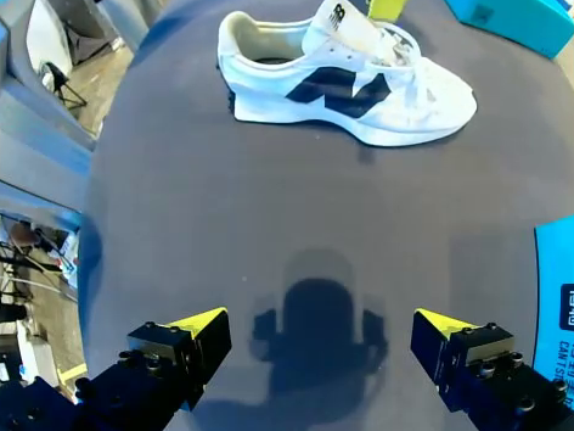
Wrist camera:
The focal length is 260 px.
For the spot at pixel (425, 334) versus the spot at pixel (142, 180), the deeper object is the spot at pixel (142, 180).
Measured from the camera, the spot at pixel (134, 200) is 29 cm away.
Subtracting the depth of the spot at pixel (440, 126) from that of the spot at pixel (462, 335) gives -17 cm.
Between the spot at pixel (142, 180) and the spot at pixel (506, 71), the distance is 60 cm.
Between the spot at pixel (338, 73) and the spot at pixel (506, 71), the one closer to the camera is the spot at pixel (338, 73).
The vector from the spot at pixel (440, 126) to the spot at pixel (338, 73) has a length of 13 cm.
